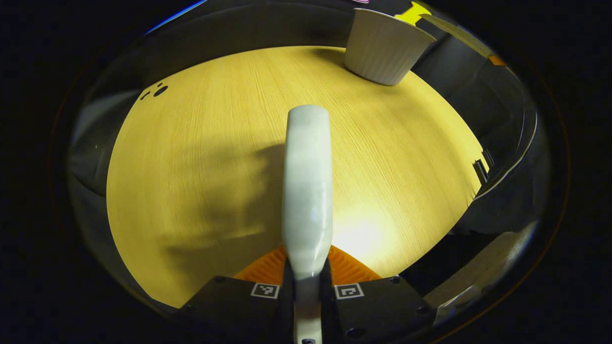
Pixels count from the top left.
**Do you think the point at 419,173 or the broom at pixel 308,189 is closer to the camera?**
The broom at pixel 308,189.

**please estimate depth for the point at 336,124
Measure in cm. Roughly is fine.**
22 cm.

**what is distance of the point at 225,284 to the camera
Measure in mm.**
58 mm.

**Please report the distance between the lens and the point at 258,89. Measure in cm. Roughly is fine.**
23 cm.

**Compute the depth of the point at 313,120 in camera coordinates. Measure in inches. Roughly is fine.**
5 in.

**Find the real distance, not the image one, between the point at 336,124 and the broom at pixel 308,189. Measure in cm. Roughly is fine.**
16 cm.

